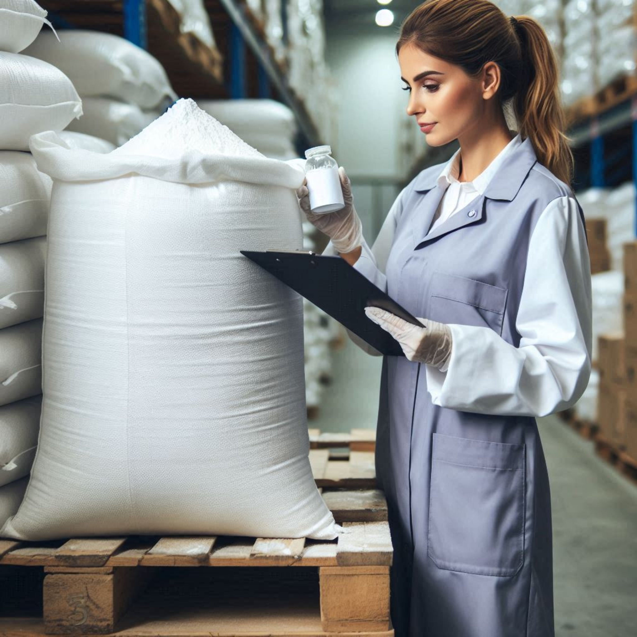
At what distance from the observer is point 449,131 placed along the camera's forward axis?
5.47 ft

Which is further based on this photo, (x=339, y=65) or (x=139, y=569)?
(x=339, y=65)

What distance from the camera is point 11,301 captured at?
154 centimetres

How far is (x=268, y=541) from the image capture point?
1.44 meters

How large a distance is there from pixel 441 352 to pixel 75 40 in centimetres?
171

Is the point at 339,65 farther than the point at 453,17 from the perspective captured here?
Yes

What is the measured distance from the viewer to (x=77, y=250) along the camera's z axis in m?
1.41

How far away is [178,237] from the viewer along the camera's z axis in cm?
137

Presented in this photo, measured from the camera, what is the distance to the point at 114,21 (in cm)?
306

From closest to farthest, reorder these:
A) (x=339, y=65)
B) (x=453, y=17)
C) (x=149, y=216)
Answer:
1. (x=149, y=216)
2. (x=453, y=17)
3. (x=339, y=65)

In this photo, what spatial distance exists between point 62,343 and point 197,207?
368mm

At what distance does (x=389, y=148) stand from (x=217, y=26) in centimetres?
1220

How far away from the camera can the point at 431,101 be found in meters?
1.65

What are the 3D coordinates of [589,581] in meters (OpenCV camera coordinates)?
(1.18, 1.14, 3.30)

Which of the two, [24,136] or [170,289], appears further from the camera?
[24,136]

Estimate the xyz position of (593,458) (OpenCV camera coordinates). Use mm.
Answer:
(1892, 963, 5219)

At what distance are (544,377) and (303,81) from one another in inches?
269

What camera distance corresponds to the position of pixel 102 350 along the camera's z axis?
139 centimetres

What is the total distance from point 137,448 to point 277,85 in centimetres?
543

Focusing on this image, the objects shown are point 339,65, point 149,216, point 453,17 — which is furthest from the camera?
point 339,65

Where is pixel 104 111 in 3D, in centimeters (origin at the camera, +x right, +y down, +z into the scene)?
(-70, -68, 249)

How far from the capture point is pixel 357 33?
53.7ft

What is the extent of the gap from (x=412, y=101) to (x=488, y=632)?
3.74 feet
